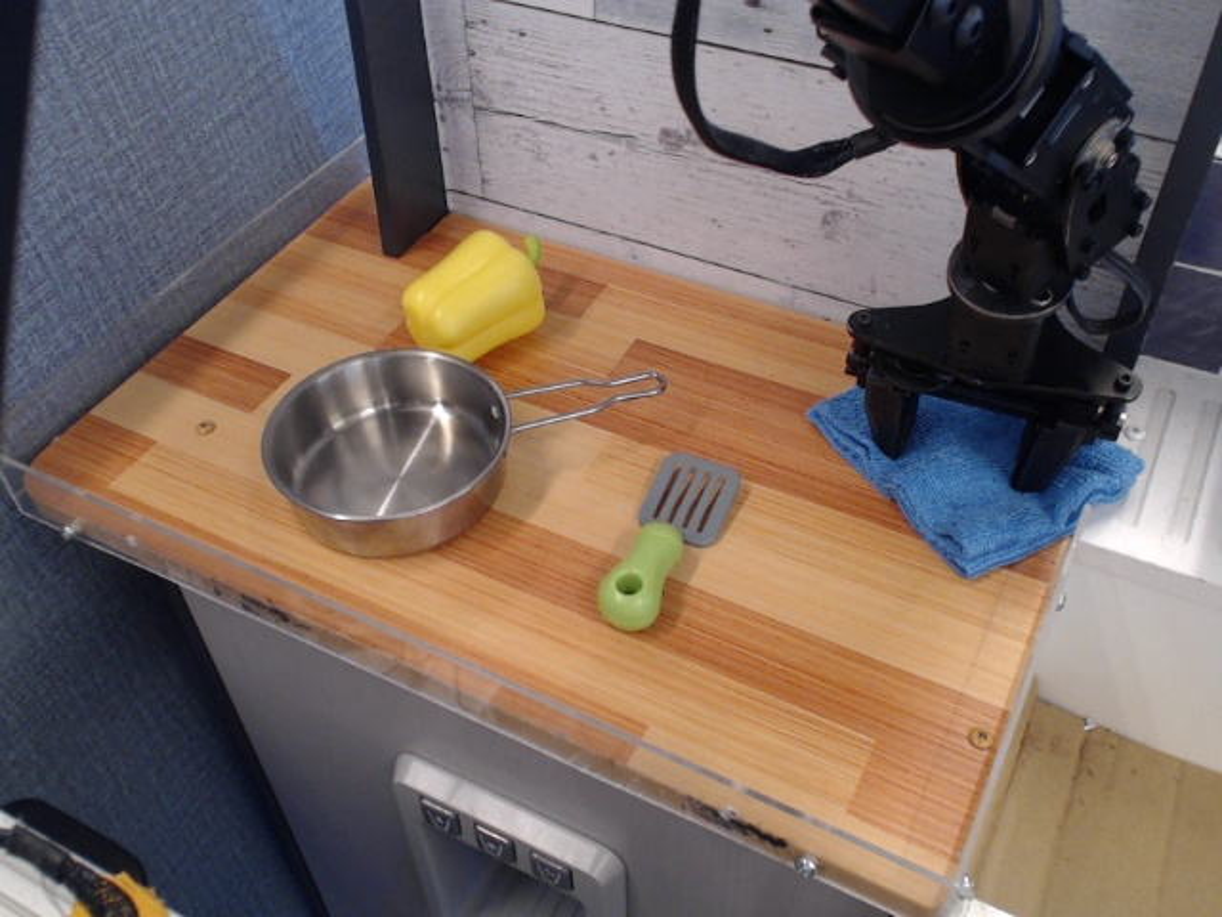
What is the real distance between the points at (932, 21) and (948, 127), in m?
0.029
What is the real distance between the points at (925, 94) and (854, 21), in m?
0.028
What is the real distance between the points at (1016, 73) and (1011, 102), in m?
0.006
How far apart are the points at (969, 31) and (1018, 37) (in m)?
0.022
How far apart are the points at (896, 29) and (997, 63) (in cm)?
3.8
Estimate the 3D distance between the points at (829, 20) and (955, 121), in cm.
4.1
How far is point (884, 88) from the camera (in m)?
0.255
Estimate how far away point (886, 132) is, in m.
0.274
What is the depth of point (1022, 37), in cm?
25.7
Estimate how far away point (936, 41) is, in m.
0.237
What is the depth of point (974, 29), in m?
0.243
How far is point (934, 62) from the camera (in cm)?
23.9
